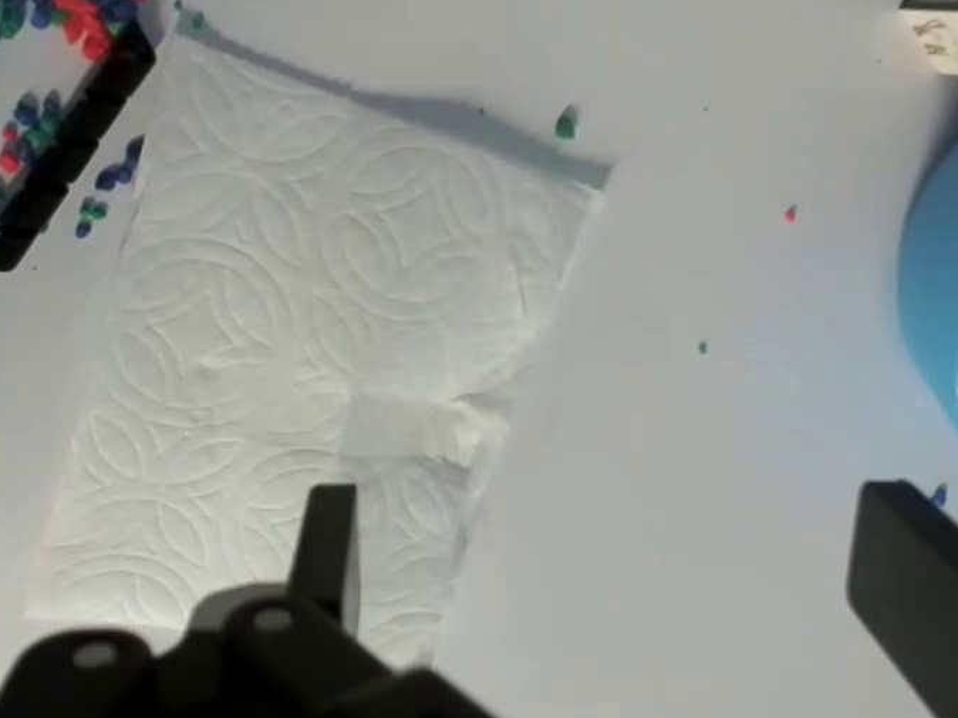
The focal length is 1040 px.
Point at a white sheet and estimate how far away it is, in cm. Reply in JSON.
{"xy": [323, 312], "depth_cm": 33.0}
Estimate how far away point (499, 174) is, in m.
0.333
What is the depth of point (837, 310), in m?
0.396
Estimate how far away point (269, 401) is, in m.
0.336
